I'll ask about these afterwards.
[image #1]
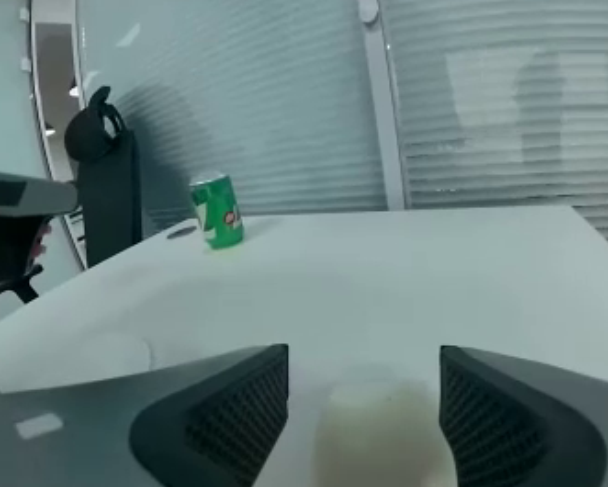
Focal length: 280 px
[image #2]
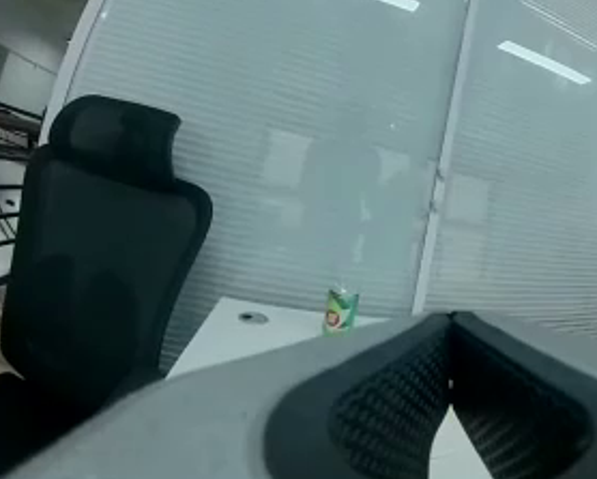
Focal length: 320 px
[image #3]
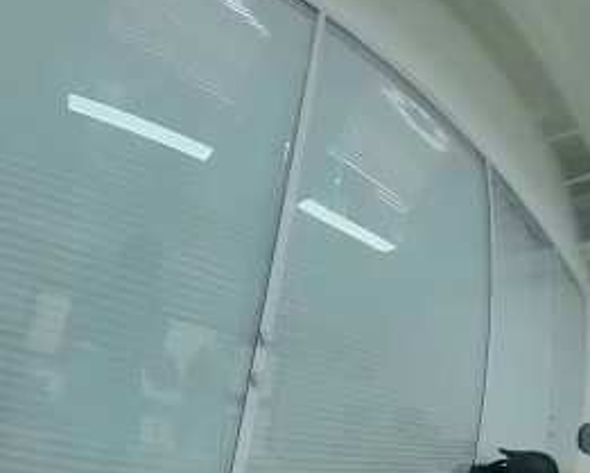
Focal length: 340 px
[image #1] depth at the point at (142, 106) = 73.9 centimetres
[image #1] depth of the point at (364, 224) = 40.5 centimetres
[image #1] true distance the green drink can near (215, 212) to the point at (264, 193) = 23.9 centimetres
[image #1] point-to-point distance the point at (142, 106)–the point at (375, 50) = 70.5 centimetres
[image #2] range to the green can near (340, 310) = 70.1 centimetres
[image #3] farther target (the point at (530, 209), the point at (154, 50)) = the point at (530, 209)
